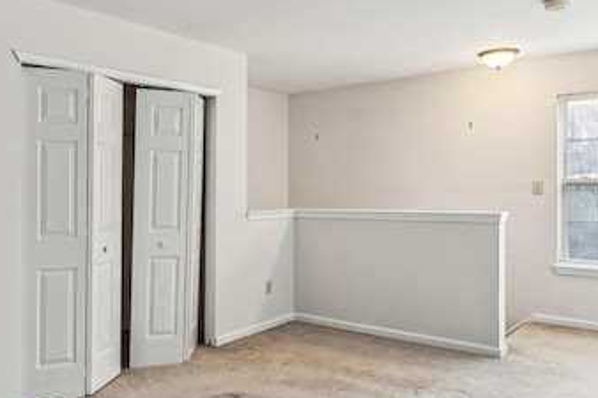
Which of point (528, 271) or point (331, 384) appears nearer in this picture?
point (331, 384)

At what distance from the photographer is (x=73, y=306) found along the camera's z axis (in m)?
3.34

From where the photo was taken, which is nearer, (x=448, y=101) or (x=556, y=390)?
(x=556, y=390)

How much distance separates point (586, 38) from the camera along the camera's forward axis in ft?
13.9

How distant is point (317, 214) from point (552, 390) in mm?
2351

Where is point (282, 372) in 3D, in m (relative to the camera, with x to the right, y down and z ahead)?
(-0.12, 1.15, 3.79)

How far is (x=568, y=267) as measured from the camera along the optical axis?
190 inches

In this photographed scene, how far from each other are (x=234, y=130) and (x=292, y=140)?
6.90ft

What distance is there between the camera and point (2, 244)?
3.03 metres

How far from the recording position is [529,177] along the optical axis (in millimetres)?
5012

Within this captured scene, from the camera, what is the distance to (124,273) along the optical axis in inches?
175

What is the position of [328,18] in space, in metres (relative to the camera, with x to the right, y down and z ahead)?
(0.19, -1.19, 3.63)

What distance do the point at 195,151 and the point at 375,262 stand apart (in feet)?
5.86

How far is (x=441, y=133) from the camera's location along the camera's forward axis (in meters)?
5.46

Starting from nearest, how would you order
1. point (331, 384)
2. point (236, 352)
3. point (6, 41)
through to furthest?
point (6, 41) < point (331, 384) < point (236, 352)

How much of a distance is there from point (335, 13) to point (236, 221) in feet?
6.22

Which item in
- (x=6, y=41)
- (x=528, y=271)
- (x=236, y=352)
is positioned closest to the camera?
(x=6, y=41)

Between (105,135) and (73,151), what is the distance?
0.26m

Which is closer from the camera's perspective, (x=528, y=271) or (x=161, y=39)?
(x=161, y=39)

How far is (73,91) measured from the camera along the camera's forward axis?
10.7 feet

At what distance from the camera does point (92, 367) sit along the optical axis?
3.40m

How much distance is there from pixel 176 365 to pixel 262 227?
1.42 metres

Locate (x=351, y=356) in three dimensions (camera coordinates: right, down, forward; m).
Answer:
(0.38, 1.14, 4.14)
